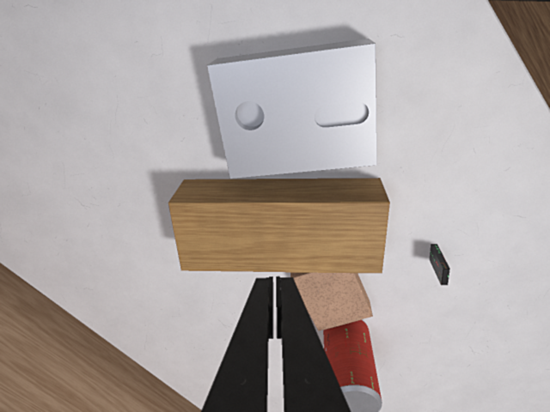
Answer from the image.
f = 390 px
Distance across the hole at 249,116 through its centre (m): 0.029
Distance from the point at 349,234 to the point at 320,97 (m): 0.148
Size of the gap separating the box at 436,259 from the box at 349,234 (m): 0.070
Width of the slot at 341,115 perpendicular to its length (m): 0.022
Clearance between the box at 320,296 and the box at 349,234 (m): 0.005
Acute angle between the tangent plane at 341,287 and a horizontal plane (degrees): 0
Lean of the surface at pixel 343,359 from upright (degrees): 0
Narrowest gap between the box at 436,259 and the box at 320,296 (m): 0.091
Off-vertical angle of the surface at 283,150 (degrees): 90
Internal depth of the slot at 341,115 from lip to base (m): 0.006
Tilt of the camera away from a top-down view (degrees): 29
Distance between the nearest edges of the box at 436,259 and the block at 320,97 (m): 0.150
